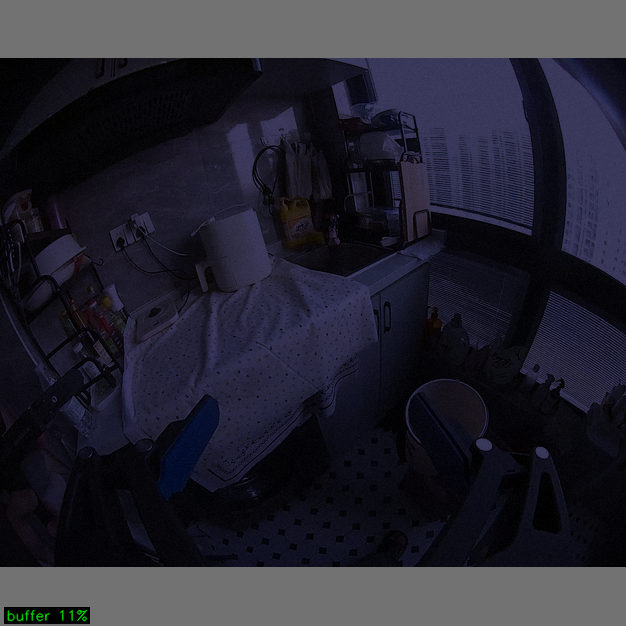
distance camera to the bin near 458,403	61.9 cm
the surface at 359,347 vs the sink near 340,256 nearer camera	The surface at 359,347
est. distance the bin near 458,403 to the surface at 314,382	45.4 cm
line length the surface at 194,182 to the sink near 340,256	70.8 cm
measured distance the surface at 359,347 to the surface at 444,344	59.6 cm
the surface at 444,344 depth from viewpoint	103.4 cm
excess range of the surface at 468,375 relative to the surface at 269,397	38.7 cm
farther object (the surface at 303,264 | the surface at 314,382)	The surface at 303,264
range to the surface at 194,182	73.6 cm
